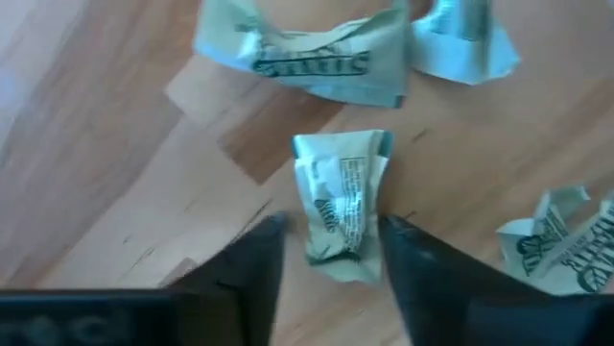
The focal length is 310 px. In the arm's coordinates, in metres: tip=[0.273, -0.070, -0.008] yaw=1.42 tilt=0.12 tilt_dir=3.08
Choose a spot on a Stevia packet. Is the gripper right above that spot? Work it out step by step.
Stevia packet: pixel (341, 206)
Spot straight below the gripper: (337, 230)
Gap right in the picture: about -0.001 m
Gap up in the picture: about 0.013 m
Picture right, in the arm's axes = (cos(yaw), sin(yaw)) = (cos(1.42), sin(1.42)) = (0.150, 0.989)
Picture up, in the arm's axes = (-sin(yaw), cos(yaw)) = (-0.989, 0.150)
Move = gap right * picture right + gap up * picture up = -0.001 * (0.150, 0.989) + 0.013 * (-0.989, 0.150) = (-0.013, 0.001) m
New position = tip + move = (0.273, -0.070) + (-0.013, 0.001) = (0.260, -0.069) m
Length of the move = sqrt((-0.013)^2 + 0.001^2) = 0.013 m
Lined up (within 0.02 m)? 0.013 < 0.02, so yes
